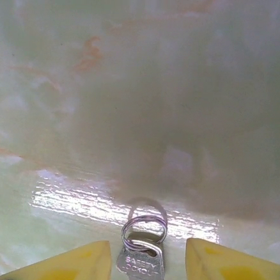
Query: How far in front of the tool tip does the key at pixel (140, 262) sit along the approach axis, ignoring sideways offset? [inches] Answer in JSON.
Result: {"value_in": 0.8}
